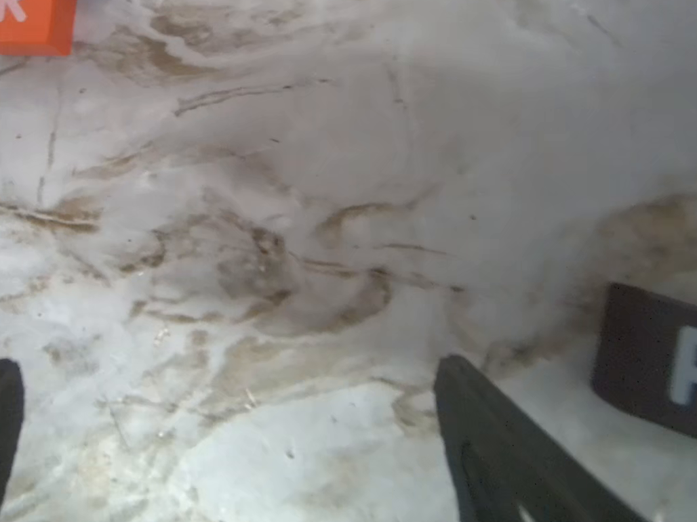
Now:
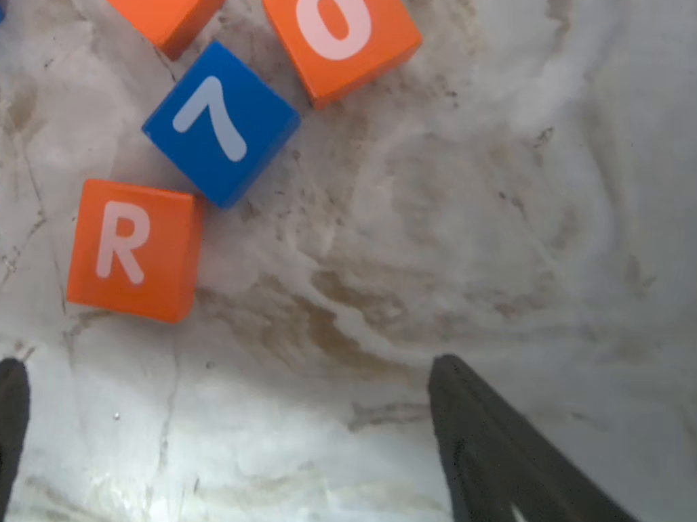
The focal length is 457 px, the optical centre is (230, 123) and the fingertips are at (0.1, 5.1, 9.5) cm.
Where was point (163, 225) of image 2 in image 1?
out of view
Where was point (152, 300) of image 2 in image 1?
[32, 31]
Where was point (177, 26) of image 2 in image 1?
out of view
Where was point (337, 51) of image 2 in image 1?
out of view
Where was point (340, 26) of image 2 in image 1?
out of view
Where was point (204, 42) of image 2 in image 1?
out of view
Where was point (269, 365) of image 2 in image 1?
[122, 83]
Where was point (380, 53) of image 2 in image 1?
out of view
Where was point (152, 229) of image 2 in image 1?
out of view
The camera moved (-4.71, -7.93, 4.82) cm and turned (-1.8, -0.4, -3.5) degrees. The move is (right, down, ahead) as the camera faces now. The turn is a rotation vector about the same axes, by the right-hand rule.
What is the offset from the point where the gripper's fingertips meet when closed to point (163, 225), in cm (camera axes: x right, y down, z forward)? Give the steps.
Same point in image 1: out of view, so can't triangulate
Depth by eye ≈ 11.2 cm
Right of the camera ≈ -1.6 cm
Down from the camera ≈ 2.3 cm
From the fingertips = (right, down, depth) - fingertips = (-1.6, 2.3, 11.2) - (0.1, 5.1, 9.5) = (-1.7, -2.8, 1.7) cm
Between the fingers? no
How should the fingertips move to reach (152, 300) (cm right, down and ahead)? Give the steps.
Same point in image 1: (32, 31)
Lens distortion: small
Without the rotation = (32, 31) rotated by (1.8, 0.4, 3.5) degrees = (41, 4)
Disparity in y = 4 - 300 = -296 px
Pixels from centre = 4 - 123 = -119 px
Depth = (focal length * move down - pixels from centre * move ahead) / disparity = (457 * (-7.93) - (-119) * 4.82) / (-296) = (-3624.01 - (-573.58)) / (-296) = -3050.43 / (-296) = 10.3 cm
Right of the camera ≈ -1.8 cm
Down from the camera ≈ 3.7 cm
From the fingertips = (right, down, depth) - fingertips = (-1.8, 3.7, 10.3) - (0.1, 5.1, 9.5) = (-1.9, -1.4, 0.8) cm
Between the fingers? maybe
